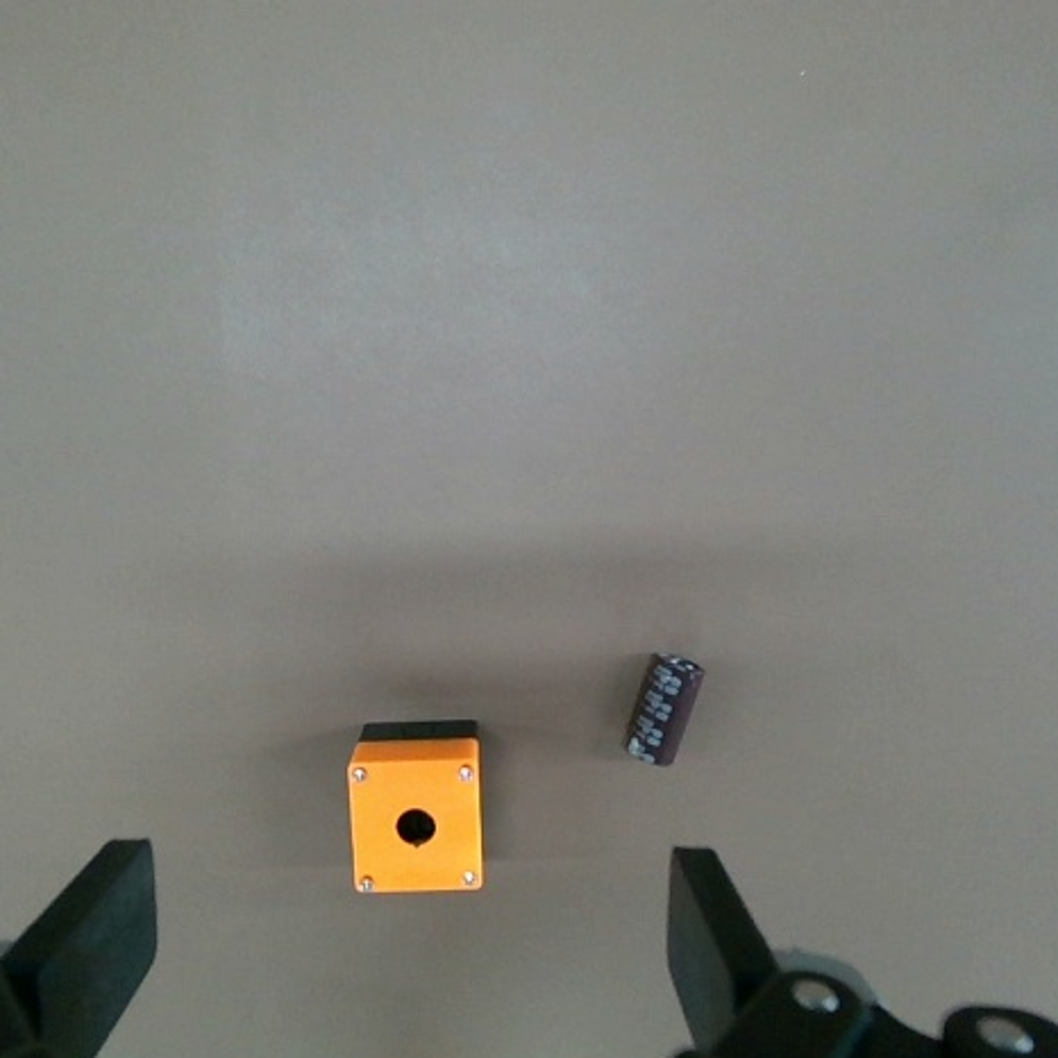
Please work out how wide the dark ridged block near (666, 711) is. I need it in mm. It's about 31 mm across.
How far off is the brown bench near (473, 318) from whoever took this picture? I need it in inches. Approximately 19.7 in.
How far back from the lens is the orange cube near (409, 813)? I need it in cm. About 49.4 cm from the camera.
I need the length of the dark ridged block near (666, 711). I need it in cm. About 6.5 cm, I think.
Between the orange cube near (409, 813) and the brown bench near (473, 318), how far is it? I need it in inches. It's about 11.1 in.
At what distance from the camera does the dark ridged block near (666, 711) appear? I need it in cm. It's 51.1 cm away.
